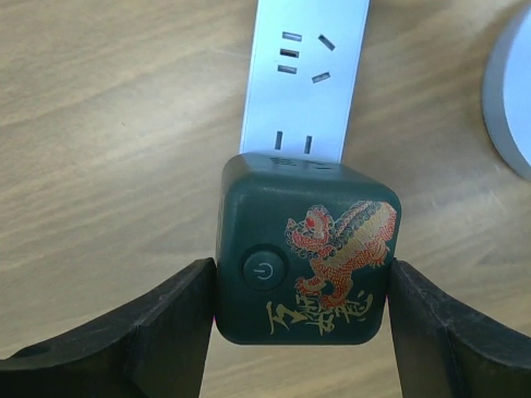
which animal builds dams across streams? The beaver
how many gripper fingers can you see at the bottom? Two gripper fingers are visible.
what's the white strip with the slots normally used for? Plugging in electrical devices
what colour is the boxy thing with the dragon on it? It's dark green.
How far to go forward till I'm level with the white power strip located at (309, 58)? around 8.0 cm
